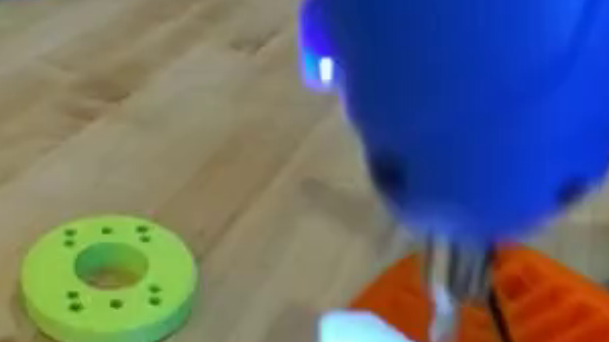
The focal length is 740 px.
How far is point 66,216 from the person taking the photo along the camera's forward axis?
0.435m

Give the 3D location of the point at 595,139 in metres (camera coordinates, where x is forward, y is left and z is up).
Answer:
(0.096, -0.037, 0.004)

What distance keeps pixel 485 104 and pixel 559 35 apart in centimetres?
1.1

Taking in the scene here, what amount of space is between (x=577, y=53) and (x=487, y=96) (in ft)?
0.036

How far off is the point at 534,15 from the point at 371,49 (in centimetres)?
2.0

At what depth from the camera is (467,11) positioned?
86 millimetres

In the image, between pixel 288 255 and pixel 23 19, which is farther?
pixel 23 19

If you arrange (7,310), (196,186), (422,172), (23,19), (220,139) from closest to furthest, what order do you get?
1. (422,172)
2. (7,310)
3. (196,186)
4. (220,139)
5. (23,19)

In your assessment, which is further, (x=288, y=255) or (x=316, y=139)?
(x=316, y=139)

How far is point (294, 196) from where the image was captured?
19.34 inches

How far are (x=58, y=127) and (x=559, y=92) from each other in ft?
1.541

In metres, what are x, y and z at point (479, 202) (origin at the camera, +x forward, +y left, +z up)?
(0.097, -0.023, -0.004)

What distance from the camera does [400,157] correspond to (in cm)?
9.8

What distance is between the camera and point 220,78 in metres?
0.613

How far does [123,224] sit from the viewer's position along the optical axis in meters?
0.407

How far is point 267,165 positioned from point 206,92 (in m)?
0.107

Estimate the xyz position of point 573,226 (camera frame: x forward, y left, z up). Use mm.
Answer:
(515, -185, -39)

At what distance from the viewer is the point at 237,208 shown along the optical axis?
471 mm

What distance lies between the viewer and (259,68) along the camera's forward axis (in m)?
0.638

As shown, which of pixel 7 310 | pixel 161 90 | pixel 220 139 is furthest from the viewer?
pixel 161 90

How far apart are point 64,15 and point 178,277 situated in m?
0.374

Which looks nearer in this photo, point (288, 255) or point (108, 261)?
point (108, 261)

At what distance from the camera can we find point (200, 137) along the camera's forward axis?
1.749ft
